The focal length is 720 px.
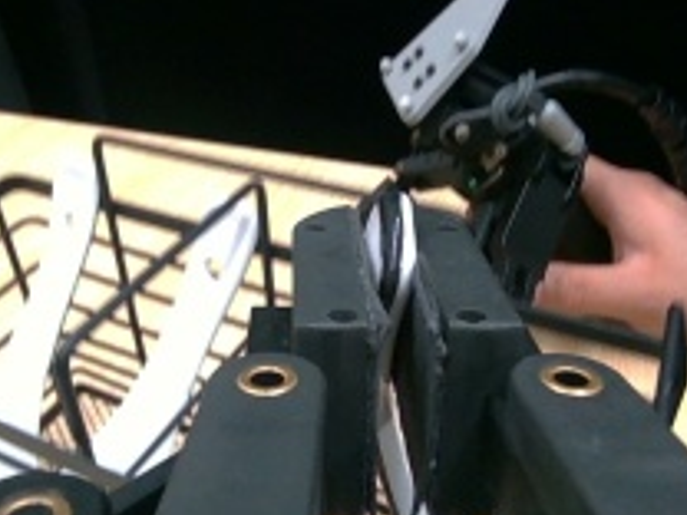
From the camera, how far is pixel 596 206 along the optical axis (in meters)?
0.34

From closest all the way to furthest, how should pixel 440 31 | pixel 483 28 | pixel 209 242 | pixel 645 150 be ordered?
pixel 209 242 < pixel 483 28 < pixel 440 31 < pixel 645 150

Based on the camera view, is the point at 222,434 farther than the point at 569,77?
No

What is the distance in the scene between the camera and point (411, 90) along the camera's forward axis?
1.001ft

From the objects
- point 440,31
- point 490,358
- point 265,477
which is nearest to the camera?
point 265,477

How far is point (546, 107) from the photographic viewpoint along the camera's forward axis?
292mm

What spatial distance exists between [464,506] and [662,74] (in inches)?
41.62

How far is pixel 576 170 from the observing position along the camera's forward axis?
31.8 centimetres

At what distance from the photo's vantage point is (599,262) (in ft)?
1.15

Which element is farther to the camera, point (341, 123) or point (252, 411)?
point (341, 123)

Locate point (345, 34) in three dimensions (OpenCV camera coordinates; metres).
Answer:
(0.001, -0.359, 1.159)

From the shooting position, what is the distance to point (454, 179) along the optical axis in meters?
0.37

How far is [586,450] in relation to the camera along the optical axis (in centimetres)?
6.4

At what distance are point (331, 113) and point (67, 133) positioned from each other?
2.457 feet

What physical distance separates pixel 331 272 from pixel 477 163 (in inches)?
9.50

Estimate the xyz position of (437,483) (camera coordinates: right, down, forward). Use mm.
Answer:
(11, 27, 86)

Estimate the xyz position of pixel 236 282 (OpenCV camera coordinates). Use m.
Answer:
(-0.029, 0.007, 0.194)

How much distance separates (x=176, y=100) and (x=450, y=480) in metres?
1.37

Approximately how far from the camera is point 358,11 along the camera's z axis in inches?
44.47

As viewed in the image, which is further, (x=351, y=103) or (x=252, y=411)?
(x=351, y=103)

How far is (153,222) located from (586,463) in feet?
0.55

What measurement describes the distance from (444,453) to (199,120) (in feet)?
4.45

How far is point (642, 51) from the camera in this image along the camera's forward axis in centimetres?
100.2
